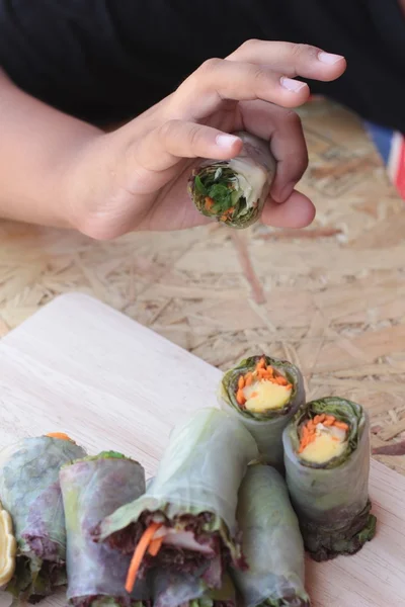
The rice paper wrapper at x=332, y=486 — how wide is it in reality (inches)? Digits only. 1.5
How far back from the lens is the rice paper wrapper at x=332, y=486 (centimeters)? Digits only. 58.5
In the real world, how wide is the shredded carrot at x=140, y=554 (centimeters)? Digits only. 0.5
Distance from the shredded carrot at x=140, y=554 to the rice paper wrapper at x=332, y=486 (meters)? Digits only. 0.102
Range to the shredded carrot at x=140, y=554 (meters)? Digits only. 0.548
